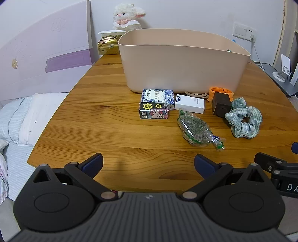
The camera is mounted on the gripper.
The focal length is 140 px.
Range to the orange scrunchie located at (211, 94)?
I'd say 27.6 centimetres.

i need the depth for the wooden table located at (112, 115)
The wooden table located at (112, 115) sits about 27.2 centimetres away.

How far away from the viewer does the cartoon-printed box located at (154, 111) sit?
About 24.5 centimetres.

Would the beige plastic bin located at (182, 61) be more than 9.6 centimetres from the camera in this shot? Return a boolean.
True

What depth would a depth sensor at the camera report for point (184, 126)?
Somewhere near 20.8 centimetres.

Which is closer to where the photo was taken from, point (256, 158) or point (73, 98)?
Point (256, 158), by the look of it.

